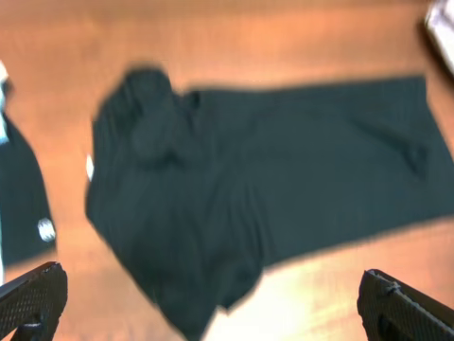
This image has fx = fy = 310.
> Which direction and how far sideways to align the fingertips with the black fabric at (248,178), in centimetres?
right by 5 cm
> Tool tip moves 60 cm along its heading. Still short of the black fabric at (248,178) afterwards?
no
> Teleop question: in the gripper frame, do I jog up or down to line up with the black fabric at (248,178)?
down
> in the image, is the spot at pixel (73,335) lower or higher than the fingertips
lower
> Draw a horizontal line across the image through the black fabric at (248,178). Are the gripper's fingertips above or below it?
below
